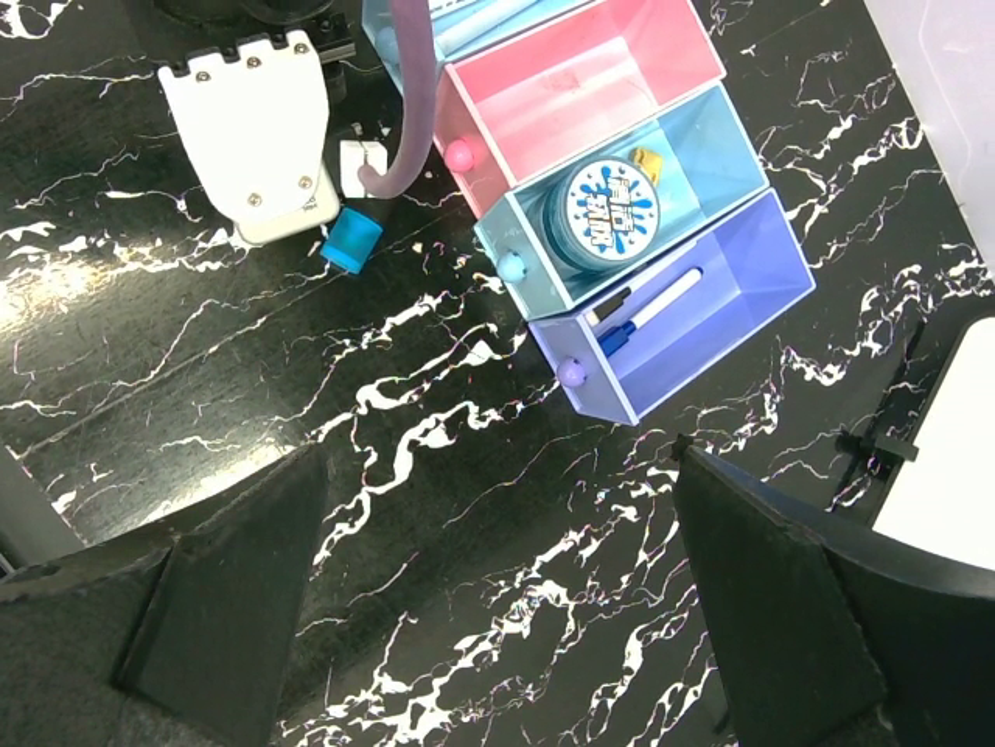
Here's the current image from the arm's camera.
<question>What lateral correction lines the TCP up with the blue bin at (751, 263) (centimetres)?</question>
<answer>18 cm right</answer>
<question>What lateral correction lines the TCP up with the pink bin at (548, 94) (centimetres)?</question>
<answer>3 cm right</answer>
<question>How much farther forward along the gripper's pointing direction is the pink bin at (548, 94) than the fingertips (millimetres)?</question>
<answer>Around 338 mm</answer>
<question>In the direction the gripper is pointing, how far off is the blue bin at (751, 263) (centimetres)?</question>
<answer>Around 27 cm</answer>
